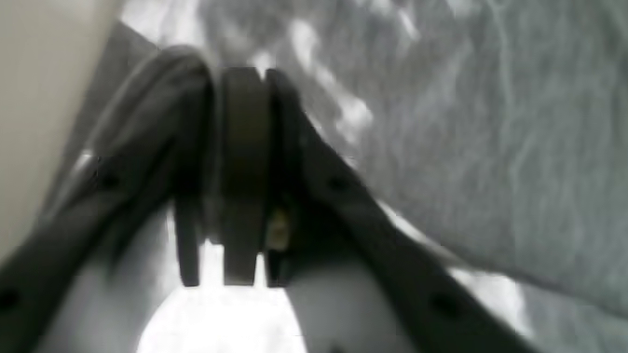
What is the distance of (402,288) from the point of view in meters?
0.068

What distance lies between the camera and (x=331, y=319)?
85 mm

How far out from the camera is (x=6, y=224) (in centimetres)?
11.9

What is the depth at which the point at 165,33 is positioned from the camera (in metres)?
0.146

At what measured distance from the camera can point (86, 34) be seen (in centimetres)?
13.2

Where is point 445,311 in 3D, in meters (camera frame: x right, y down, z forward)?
(0.016, 0.016, 0.067)

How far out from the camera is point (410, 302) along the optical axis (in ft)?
0.219

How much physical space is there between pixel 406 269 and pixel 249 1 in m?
0.122

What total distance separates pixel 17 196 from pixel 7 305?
0.247 ft

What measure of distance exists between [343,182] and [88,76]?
85mm

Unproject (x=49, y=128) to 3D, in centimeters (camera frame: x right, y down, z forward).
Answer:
(-7.1, -1.2, 12.6)

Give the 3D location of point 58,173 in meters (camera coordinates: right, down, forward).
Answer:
(-0.068, 0.000, 0.127)

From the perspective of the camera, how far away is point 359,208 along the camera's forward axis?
0.269 feet

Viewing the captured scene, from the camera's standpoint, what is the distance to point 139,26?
0.141 m

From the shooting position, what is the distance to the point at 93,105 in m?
0.133
